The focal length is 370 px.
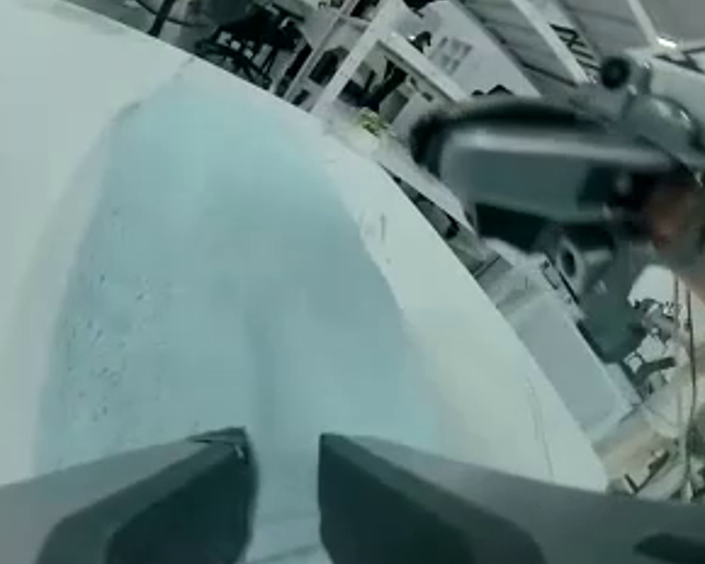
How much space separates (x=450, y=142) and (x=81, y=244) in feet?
0.538

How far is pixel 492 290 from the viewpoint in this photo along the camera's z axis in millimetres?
2840

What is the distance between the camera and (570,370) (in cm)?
147.9

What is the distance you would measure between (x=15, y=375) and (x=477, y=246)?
3.062 meters

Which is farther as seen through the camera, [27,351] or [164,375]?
[164,375]

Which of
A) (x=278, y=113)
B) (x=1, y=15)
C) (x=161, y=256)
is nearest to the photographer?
(x=161, y=256)

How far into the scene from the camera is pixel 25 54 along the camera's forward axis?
0.639 feet

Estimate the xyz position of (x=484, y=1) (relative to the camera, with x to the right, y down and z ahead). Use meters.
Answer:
(0.625, -1.197, 1.347)

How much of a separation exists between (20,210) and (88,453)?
0.373ft

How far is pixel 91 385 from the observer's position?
103 mm

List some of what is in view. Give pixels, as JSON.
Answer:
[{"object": "towel", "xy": [210, 254]}]

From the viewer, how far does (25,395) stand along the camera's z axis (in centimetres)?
8.5

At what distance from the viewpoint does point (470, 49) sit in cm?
508.2

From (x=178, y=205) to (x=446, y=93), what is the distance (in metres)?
1.381

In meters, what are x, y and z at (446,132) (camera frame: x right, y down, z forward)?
(0.039, -0.060, 0.143)

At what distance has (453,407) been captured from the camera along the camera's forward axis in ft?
0.841

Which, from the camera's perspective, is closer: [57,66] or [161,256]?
[161,256]

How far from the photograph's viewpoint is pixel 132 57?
0.328m
